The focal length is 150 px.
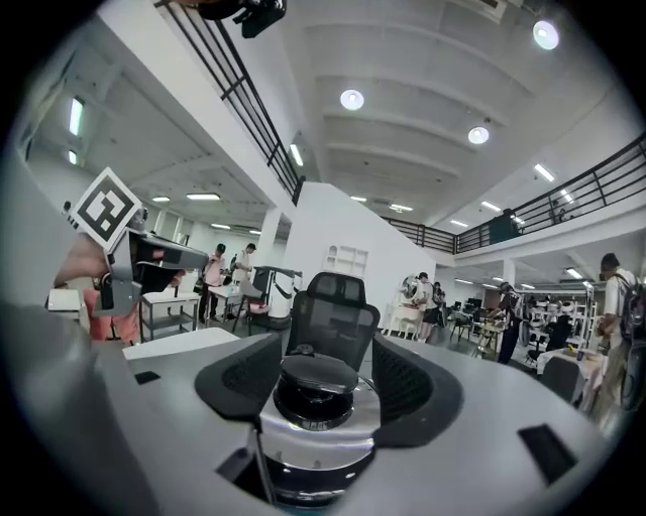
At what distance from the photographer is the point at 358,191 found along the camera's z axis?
791.6 centimetres

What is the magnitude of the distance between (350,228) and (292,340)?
3672mm

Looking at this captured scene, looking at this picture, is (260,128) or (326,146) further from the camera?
(326,146)

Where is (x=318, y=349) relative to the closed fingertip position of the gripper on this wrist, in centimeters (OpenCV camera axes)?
(-4.7, 49.4, 74.6)

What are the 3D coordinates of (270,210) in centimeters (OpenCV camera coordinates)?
(-144.1, -125.5, 359.7)

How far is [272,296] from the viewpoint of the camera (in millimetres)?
2820

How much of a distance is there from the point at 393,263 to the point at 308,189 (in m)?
3.411

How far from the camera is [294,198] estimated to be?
4.619 meters

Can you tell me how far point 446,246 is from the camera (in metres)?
5.458

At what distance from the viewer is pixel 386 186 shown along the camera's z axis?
698.8cm

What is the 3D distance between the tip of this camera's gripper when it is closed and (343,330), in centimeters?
84.2

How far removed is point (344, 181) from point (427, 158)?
4.132 meters

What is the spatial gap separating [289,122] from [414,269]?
5.496 m

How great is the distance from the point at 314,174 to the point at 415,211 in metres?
5.512

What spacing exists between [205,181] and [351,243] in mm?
4197

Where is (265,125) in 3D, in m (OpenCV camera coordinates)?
(-1.280, -2.812, 2.438)

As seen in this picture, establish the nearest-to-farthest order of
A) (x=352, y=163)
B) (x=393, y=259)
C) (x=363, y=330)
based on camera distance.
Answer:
1. (x=363, y=330)
2. (x=393, y=259)
3. (x=352, y=163)

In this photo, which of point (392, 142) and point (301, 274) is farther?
point (392, 142)

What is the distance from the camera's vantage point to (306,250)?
166.70 inches

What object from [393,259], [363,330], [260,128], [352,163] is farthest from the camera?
[352,163]

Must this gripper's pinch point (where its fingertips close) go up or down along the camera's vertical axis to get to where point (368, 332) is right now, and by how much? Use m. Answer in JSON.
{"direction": "down", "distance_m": 0.365}

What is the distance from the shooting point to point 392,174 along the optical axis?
20.639 ft

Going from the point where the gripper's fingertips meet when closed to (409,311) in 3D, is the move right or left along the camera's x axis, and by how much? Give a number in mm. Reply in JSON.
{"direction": "right", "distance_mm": 2042}

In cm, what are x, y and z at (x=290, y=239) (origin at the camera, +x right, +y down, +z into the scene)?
(-109.5, -60.8, 439.8)

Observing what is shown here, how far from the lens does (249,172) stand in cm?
222.0

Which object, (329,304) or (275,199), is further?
(275,199)

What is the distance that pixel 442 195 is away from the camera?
6.094 m
